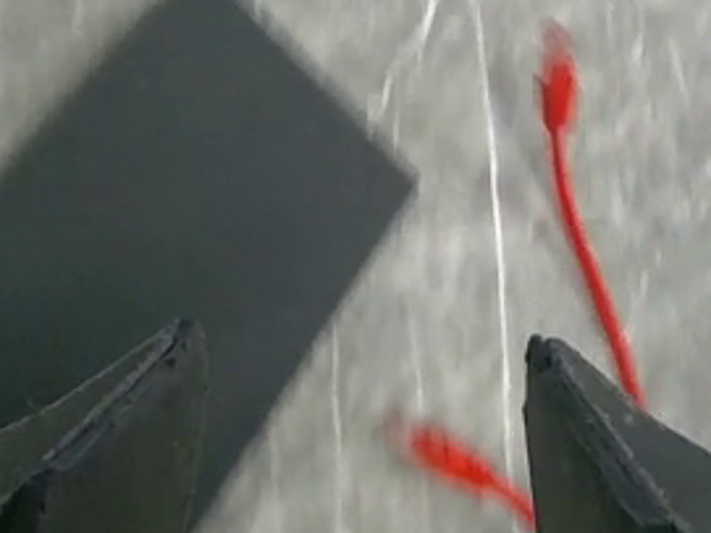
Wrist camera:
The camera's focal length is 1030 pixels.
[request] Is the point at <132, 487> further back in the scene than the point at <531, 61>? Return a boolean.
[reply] False
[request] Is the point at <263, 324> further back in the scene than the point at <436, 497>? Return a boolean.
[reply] False
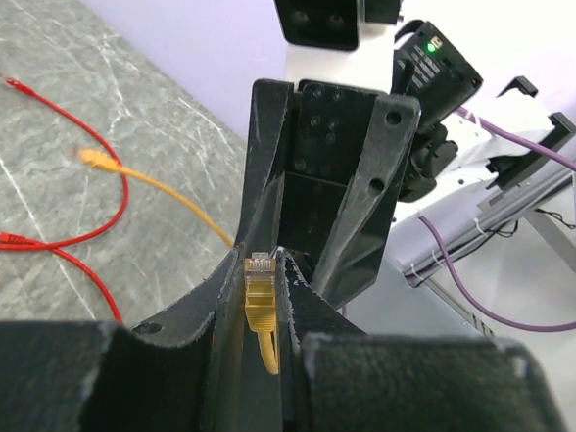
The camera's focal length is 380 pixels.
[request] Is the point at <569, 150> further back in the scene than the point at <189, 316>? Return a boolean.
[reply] True
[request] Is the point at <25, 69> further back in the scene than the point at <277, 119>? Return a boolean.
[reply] True
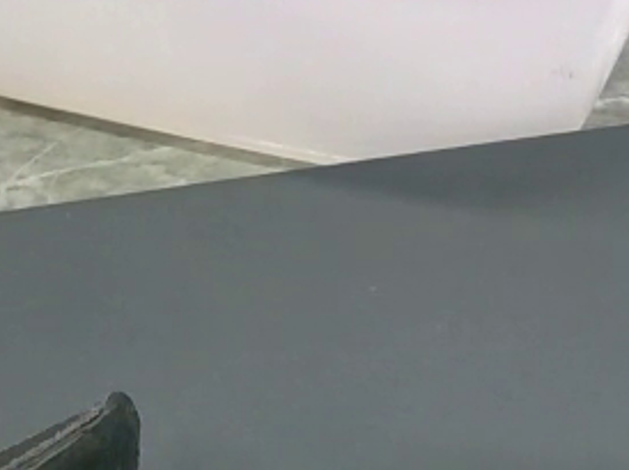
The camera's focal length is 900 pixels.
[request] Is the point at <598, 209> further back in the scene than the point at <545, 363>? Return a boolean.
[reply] True
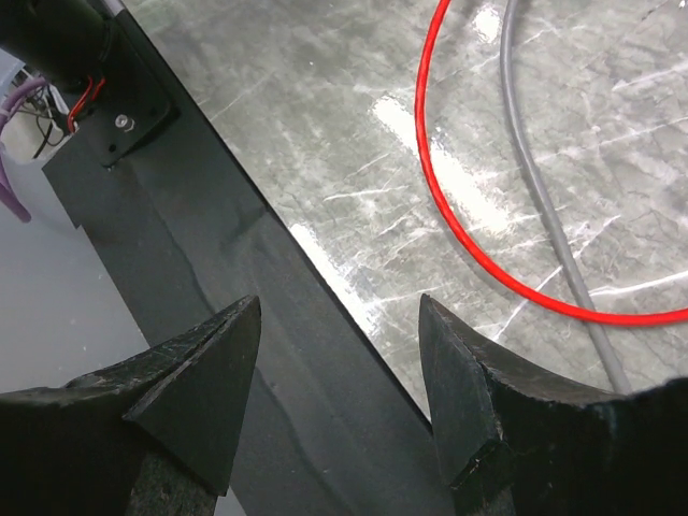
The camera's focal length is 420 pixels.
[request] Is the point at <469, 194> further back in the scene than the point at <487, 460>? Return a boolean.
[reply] True
